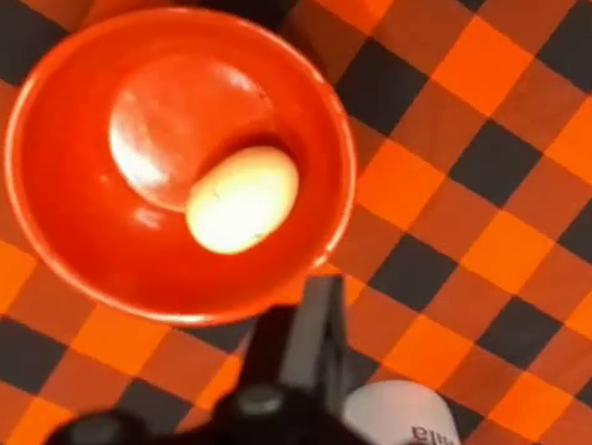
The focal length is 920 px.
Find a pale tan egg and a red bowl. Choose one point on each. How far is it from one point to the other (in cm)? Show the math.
Pale tan egg: pixel (243, 199), depth ≈ 45.8 cm
Red bowl: pixel (83, 178), depth ≈ 47.7 cm
Offset in the image plane ≈ 8.8 cm
Depth offset = 47.7 - 45.8 = 1.9 cm
Distance = √(offset in the image plane² + depth offset²) = √(8.8² + 1.9²) = 9.0 cm
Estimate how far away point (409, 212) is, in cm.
52.1
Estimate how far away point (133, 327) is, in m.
0.532
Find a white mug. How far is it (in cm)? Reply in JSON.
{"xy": [401, 415], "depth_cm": 53.7}
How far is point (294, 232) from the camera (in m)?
0.486
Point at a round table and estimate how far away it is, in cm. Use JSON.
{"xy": [551, 164], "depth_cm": 52.1}
